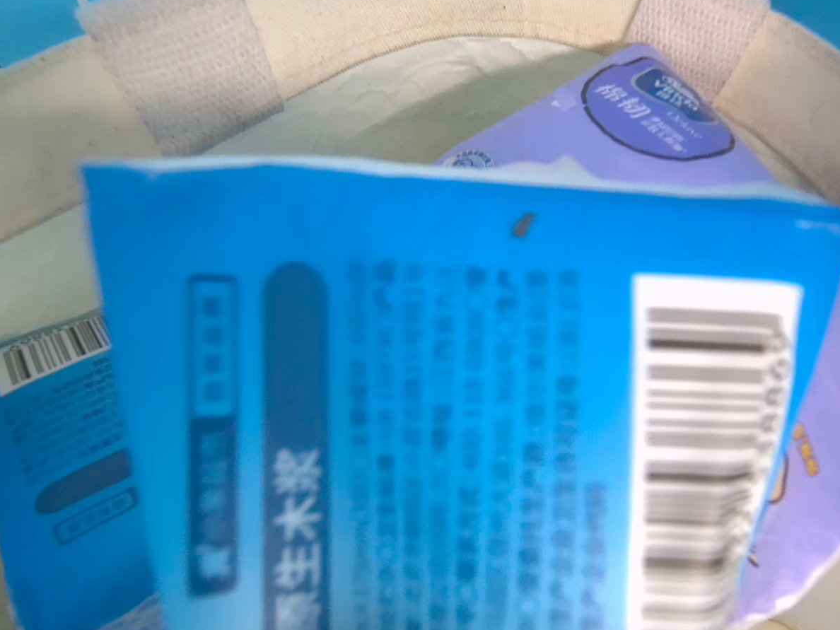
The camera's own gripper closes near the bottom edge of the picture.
Horizontal and vertical move so the jaws point at the blue tissue pack located at (42, 384), in cm? No need to be exact.
=> left 10 cm and up 3 cm
How far into the scene is the blue tissue pack located at (42, 384), counting from the camera, in cm? No need to be exact.
=> ~12 cm
